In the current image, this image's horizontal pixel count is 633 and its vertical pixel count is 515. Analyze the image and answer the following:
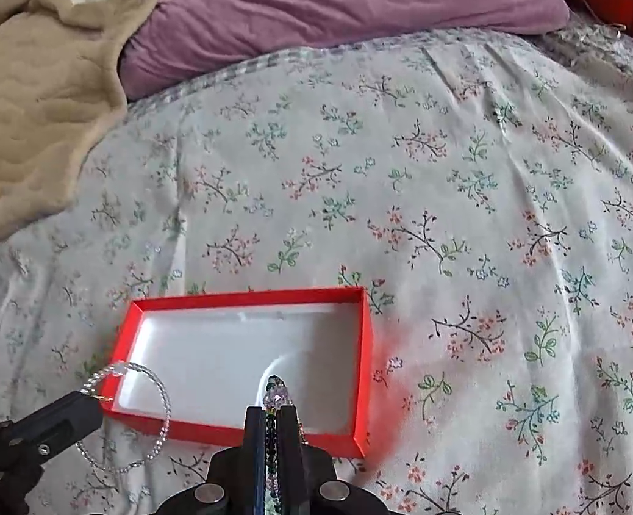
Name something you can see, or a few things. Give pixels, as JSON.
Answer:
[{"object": "clear bead bracelet", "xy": [128, 417]}]

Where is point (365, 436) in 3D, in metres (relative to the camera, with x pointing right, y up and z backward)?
(0.033, -0.108, -0.212)

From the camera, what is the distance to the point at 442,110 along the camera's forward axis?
365mm

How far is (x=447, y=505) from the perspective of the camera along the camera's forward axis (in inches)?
7.04

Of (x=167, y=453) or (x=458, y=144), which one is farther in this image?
(x=458, y=144)

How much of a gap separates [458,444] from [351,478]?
71mm

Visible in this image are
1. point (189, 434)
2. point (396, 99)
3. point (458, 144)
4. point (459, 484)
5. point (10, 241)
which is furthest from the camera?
point (10, 241)

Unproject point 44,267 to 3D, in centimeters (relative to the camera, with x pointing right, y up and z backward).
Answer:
(-40.1, 0.2, -45.5)

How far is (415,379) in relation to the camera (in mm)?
232

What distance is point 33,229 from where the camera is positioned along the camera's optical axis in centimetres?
46.9

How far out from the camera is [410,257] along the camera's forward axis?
0.291 metres

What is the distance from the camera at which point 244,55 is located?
1.823 ft

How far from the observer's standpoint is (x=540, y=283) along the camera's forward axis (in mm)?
251

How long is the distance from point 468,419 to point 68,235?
20.49 inches

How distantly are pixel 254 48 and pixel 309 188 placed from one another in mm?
345

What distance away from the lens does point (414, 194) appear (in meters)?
0.325

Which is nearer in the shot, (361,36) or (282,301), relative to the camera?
(282,301)

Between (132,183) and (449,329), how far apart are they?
1.290 ft
